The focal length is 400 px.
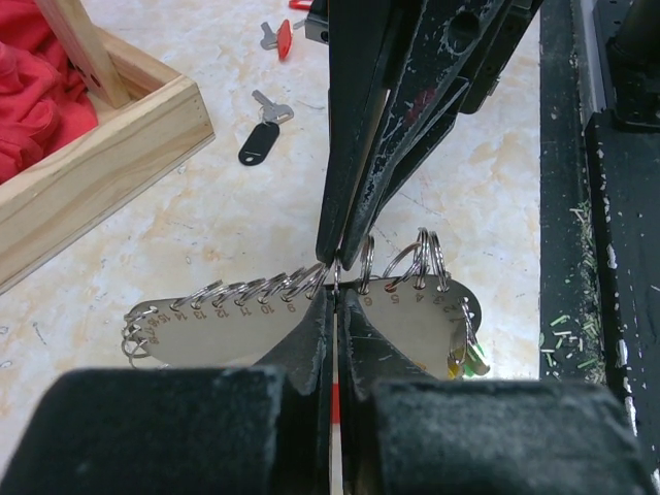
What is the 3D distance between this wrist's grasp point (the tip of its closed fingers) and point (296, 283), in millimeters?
18

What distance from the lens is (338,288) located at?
149mm

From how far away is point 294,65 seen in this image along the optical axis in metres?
0.383

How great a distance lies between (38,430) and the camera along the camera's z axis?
0.104ft

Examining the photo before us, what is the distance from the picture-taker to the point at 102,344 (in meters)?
0.234

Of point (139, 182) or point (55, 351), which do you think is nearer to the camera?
point (55, 351)

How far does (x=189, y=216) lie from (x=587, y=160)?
31.1cm

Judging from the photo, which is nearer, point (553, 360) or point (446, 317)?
point (446, 317)

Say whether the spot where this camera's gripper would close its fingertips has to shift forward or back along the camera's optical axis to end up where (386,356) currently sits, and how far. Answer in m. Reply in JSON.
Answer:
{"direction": "back", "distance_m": 0.063}

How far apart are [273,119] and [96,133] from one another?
0.135 meters

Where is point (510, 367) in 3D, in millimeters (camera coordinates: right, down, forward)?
(95, 65, 217)

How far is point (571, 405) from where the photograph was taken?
0.032 m

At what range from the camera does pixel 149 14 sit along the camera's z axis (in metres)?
0.452

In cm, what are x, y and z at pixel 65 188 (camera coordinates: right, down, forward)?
(-17.0, -3.8, 25.1)

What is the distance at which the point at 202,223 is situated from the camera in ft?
0.922

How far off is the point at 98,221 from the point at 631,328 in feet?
1.133

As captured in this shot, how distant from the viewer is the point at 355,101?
0.376 ft

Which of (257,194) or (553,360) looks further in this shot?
(257,194)

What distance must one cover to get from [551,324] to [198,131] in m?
0.284

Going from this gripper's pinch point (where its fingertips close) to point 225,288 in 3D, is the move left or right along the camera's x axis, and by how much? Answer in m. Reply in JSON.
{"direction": "left", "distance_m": 0.045}

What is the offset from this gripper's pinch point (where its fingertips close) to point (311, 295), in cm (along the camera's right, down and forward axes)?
(-1.0, -0.1, 0.4)

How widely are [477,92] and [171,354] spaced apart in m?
0.164

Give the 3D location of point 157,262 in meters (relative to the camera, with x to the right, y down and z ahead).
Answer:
(-0.117, 0.009, 0.265)

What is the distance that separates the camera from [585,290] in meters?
0.258

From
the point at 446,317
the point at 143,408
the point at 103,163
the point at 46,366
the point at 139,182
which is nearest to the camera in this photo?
the point at 143,408

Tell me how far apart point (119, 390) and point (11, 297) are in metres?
0.290

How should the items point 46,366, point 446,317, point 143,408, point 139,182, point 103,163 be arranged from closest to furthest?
point 143,408, point 446,317, point 46,366, point 103,163, point 139,182
